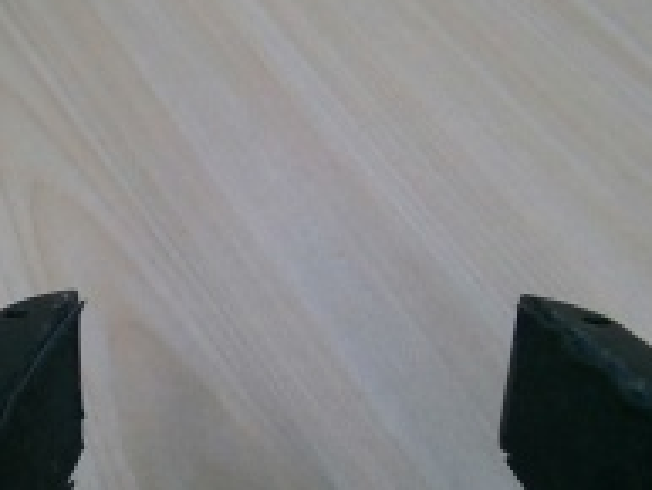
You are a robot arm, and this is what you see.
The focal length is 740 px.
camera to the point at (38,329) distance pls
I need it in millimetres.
Measured from the camera, the point at (38,329) is 84 millimetres away.

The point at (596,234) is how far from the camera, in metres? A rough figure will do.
Along the camera's viewing axis, the point at (596,234) is 0.18 metres out.

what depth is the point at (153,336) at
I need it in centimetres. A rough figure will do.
The point at (153,336) has a depth from the camera of 15 centimetres.

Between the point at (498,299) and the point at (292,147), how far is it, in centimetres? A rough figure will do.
Between the point at (292,147) and the point at (498,299), the distance is 6 centimetres.

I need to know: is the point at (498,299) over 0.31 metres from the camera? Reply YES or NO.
NO

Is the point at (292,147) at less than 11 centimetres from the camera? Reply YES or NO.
NO

